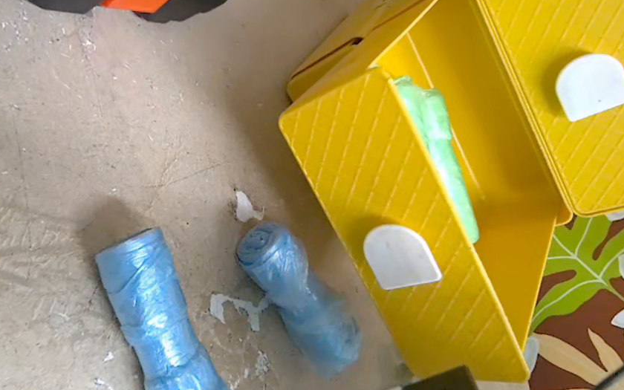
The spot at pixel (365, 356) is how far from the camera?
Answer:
Around 42.0cm.
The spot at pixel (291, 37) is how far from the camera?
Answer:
Around 46.3cm.
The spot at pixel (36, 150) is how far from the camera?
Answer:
Around 22.4cm.
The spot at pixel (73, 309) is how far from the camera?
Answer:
Around 22.0cm.
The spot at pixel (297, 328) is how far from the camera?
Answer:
Around 32.8cm.
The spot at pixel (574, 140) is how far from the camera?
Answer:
Around 38.3cm.
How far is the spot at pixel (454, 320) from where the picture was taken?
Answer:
Around 30.0cm.
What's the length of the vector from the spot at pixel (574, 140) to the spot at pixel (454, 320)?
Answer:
Around 16.0cm.
